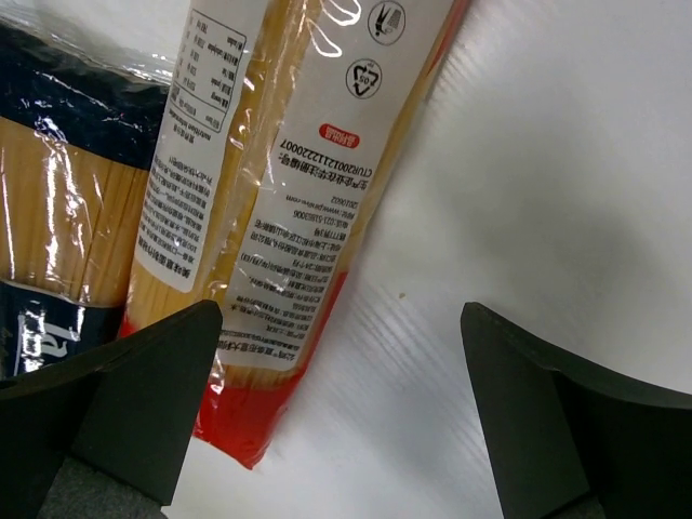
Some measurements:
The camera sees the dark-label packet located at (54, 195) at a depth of 16.2 cm.
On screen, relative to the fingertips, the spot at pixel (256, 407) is lower.
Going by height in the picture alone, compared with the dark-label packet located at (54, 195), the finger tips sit lower.
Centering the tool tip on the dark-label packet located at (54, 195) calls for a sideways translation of 11.0 cm left.
